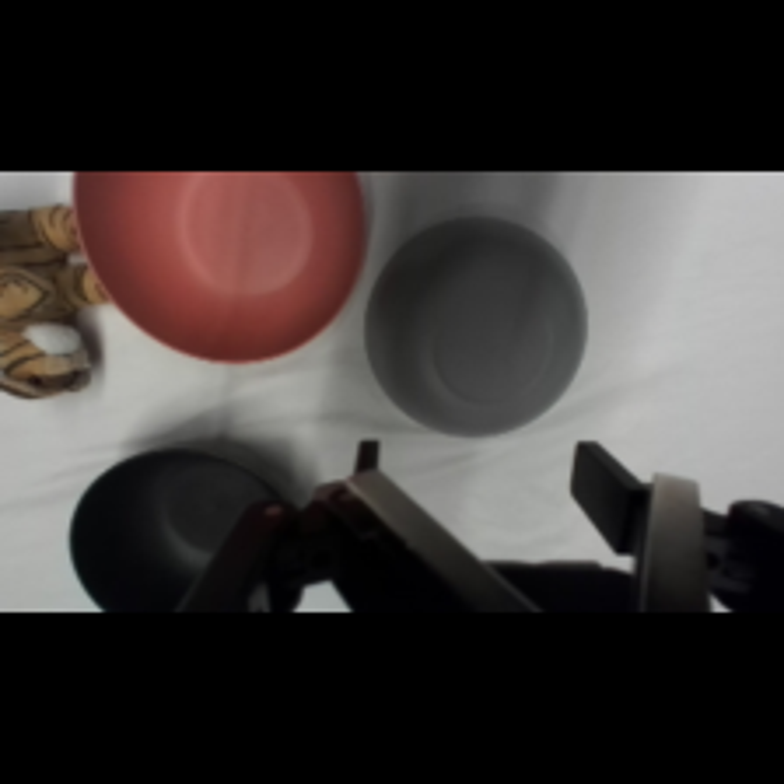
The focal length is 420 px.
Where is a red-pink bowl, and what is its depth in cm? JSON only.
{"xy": [215, 264], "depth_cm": 31.3}
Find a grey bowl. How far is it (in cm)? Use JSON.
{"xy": [477, 327], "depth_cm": 27.6}
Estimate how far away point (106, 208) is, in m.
0.27
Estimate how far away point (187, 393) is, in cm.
34.0
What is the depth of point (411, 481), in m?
0.37
